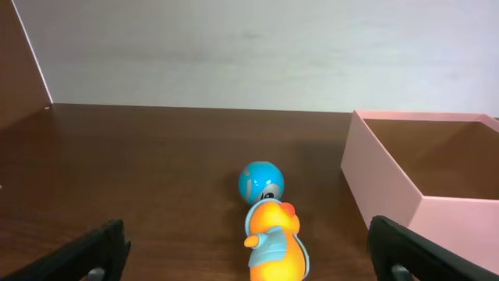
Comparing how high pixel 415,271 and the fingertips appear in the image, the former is lower.
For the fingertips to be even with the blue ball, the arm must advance 7.5 inches.
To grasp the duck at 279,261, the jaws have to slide right.
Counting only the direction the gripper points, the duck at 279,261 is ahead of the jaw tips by 3.2 inches.
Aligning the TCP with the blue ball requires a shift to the right.
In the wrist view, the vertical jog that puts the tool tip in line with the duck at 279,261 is 4.7 inches down.
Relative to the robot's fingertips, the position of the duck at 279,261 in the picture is lower.
